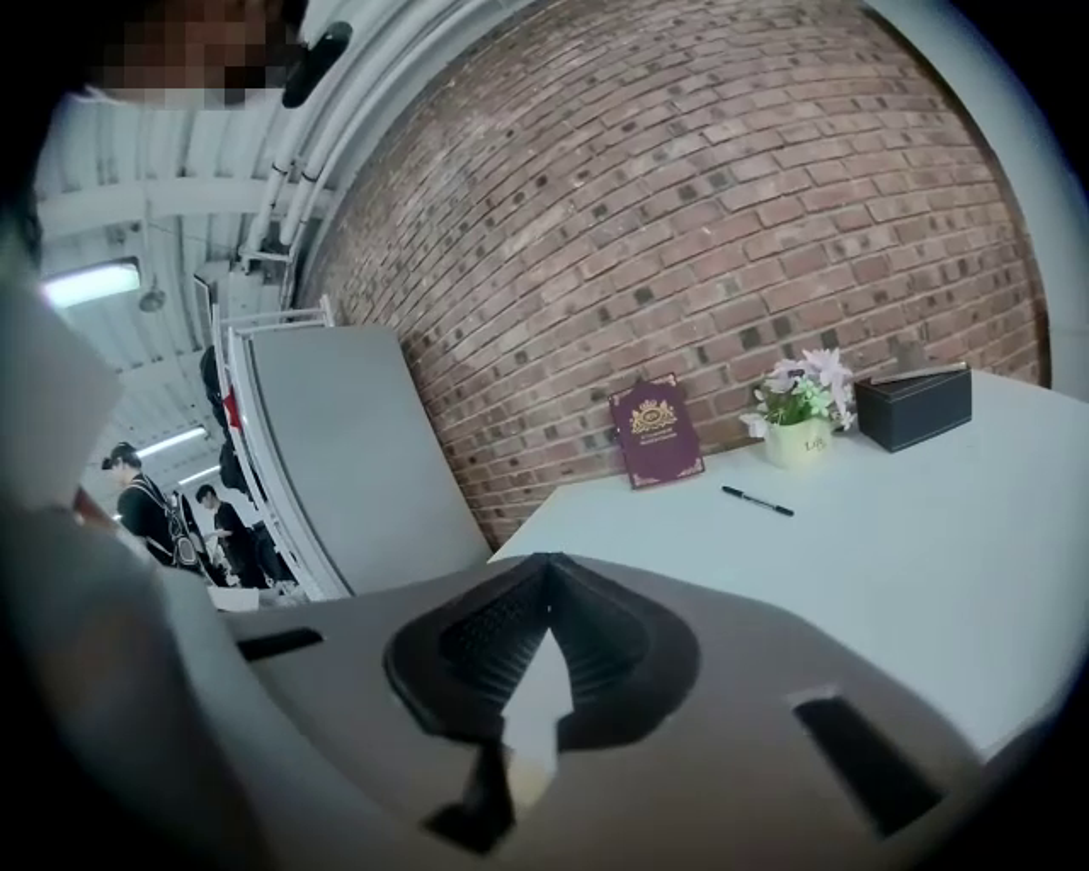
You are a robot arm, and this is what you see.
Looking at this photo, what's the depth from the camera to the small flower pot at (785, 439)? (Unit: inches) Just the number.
13.5

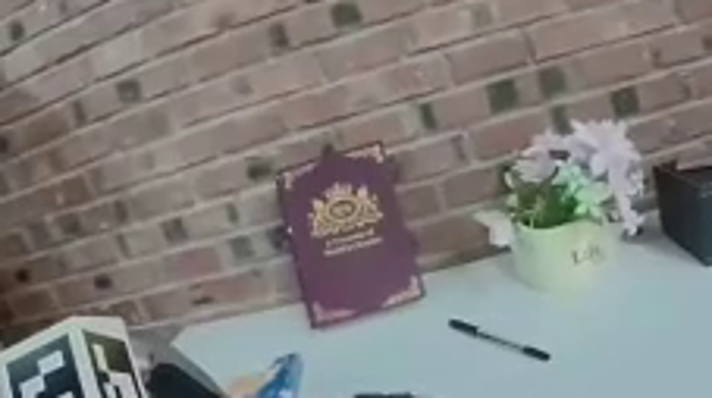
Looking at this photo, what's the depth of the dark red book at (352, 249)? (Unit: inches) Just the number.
24.0

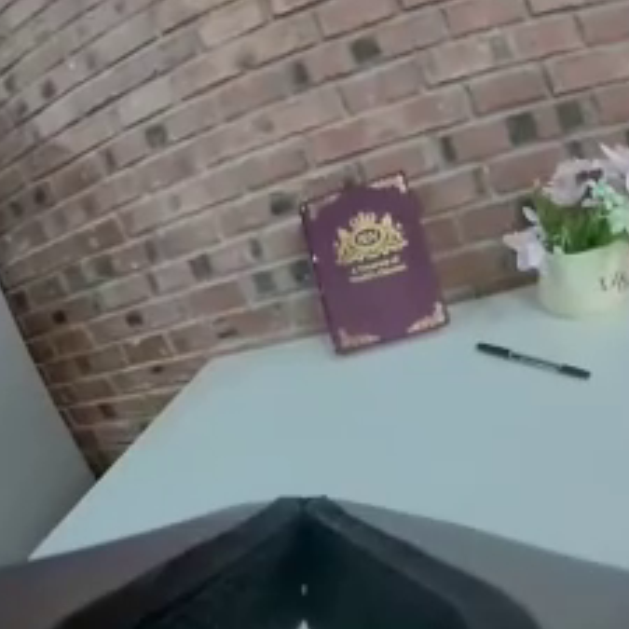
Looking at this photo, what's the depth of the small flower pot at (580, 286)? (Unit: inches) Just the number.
17.3

